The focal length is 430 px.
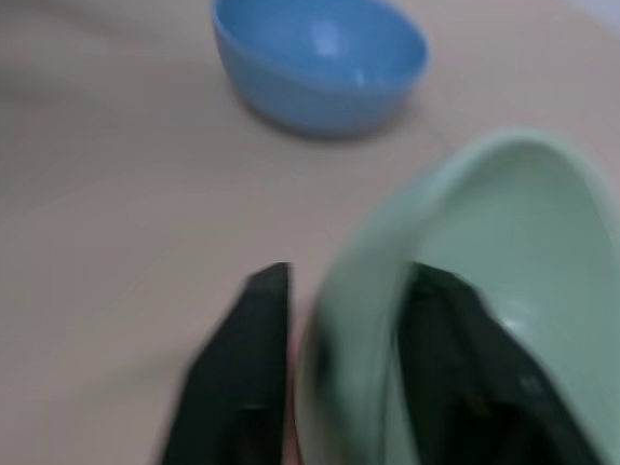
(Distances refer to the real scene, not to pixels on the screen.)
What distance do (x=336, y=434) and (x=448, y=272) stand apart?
0.036 metres

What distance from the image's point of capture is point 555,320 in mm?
146

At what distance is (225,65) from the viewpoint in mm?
258

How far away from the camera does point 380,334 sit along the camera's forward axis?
78 mm

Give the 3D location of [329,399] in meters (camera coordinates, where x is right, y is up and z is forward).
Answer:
(0.004, -0.031, 0.078)

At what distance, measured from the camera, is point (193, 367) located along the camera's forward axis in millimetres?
65

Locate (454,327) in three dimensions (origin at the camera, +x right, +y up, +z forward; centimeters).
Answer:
(2.4, -1.6, 7.1)

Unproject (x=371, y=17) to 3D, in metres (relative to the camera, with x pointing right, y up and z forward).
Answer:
(0.046, 0.162, 0.319)

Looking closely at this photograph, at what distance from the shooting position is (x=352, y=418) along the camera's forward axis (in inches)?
2.99

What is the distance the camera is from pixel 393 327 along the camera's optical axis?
0.078 meters

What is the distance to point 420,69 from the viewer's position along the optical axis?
0.277 metres

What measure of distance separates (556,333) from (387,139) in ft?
0.601

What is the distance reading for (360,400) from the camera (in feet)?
0.249

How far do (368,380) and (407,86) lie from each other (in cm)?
22.7

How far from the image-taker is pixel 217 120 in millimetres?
270

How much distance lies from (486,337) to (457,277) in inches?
0.53

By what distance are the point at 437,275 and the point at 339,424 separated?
32 millimetres
